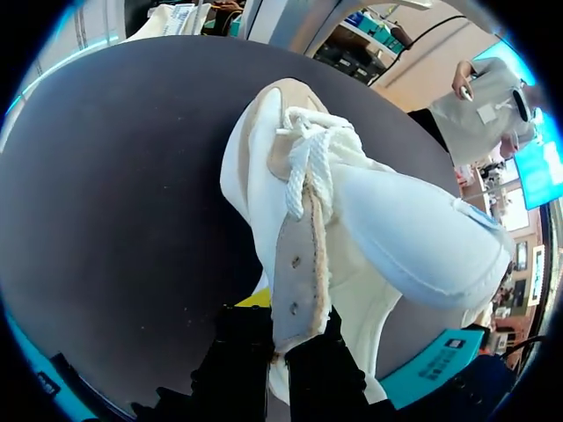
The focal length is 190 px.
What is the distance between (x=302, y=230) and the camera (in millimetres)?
77

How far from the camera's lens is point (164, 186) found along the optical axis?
15.9cm

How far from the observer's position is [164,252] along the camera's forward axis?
0.148 meters

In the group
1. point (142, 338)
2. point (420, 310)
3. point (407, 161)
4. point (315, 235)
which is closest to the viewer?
point (315, 235)

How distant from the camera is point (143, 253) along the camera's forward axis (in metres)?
0.140

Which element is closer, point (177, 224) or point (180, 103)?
point (177, 224)

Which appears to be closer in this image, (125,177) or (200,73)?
(125,177)

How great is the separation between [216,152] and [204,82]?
0.129 metres

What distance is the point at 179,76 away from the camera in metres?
0.188

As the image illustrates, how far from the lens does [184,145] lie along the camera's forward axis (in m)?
0.175

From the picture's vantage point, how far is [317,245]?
0.232 feet

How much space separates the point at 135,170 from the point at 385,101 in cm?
55.2

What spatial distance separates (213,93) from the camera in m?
0.201

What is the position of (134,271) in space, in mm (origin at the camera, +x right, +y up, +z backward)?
(-139, -53, -132)

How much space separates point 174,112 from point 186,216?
5.29 inches

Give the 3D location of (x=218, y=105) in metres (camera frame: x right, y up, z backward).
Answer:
(-0.078, 0.140, -0.199)

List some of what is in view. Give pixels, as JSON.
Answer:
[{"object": "white shoe", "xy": [352, 220]}]

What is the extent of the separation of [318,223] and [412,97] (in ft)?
11.055
